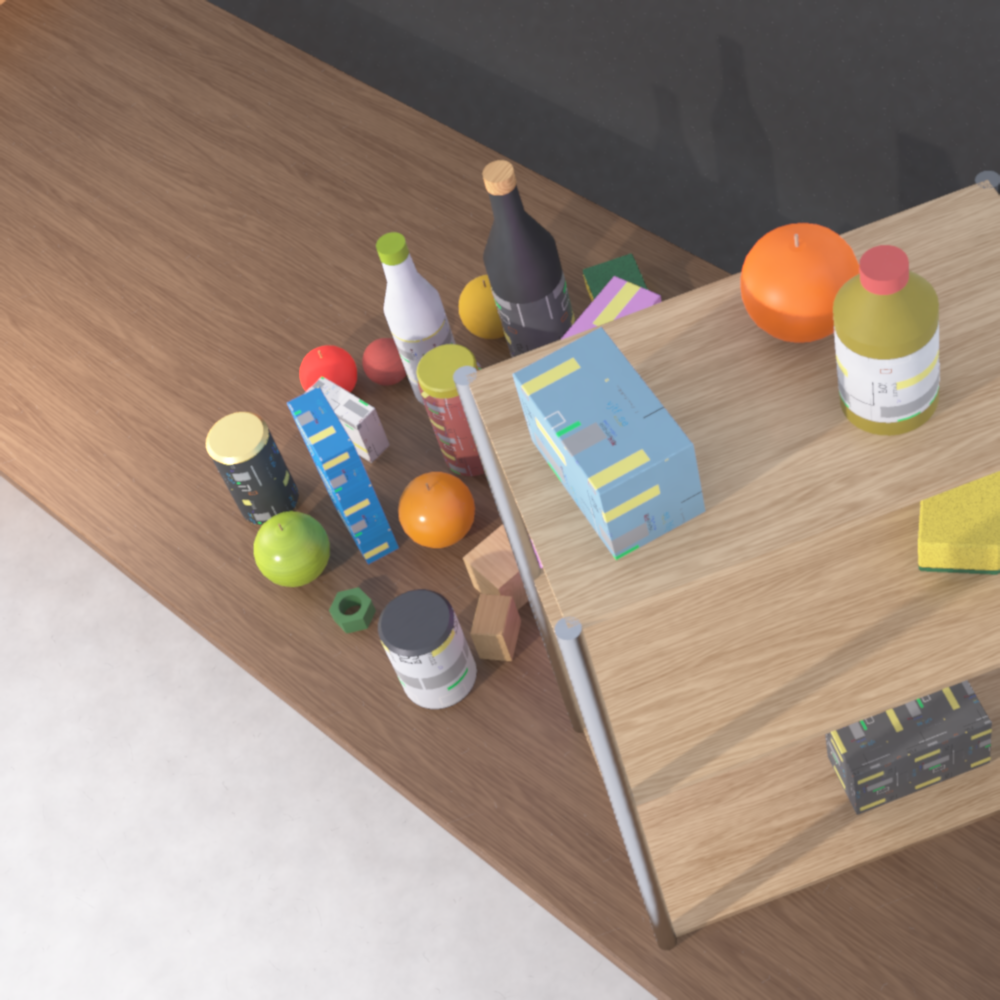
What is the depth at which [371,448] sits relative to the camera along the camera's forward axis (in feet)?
6.488

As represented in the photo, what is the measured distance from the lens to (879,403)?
120.3 centimetres

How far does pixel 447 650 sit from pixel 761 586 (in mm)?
360

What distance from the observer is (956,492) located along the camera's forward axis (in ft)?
4.784

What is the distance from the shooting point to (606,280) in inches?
80.22

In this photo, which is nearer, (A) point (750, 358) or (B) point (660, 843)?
(A) point (750, 358)

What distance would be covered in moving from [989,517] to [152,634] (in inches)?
61.96

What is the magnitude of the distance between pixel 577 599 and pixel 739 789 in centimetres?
54.4

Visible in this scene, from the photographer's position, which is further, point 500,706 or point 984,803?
point 500,706

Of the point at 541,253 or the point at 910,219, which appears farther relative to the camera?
the point at 541,253

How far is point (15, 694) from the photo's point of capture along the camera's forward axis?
2.706 m

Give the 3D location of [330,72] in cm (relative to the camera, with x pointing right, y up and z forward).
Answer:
(-21.8, 55.1, 237.5)

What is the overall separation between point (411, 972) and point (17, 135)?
1.201 metres

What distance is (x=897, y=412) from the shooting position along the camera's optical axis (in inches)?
47.59

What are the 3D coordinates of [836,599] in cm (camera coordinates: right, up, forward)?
(26.8, -7.9, 147.0)

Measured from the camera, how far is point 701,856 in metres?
1.651

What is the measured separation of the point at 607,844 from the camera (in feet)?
5.521
